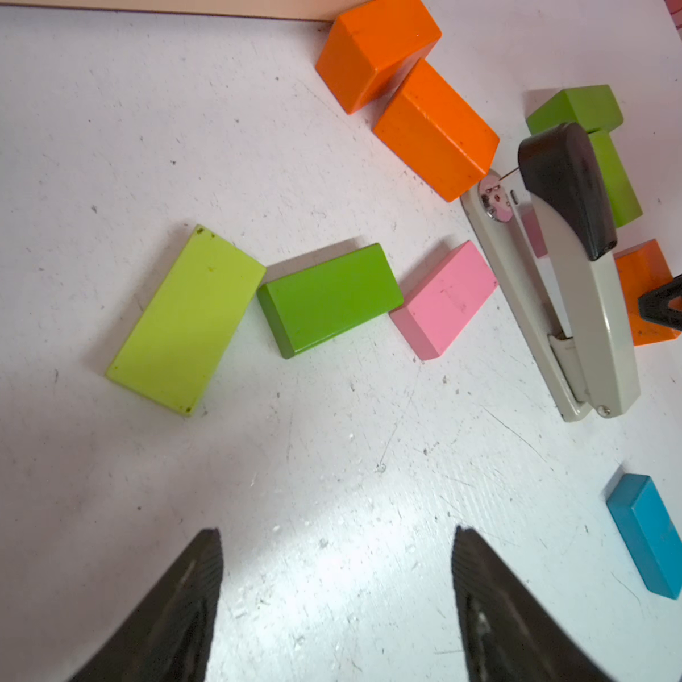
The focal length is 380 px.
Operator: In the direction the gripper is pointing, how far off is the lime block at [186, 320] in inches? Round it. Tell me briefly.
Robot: Roughly 2 in ahead of the tips.
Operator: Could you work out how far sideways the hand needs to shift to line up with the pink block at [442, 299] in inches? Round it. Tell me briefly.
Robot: From here, 2 in to the right.
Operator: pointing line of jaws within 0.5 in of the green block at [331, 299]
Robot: No.
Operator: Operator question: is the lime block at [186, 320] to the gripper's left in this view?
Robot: Yes.
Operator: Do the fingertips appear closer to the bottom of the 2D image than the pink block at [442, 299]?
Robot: Yes.
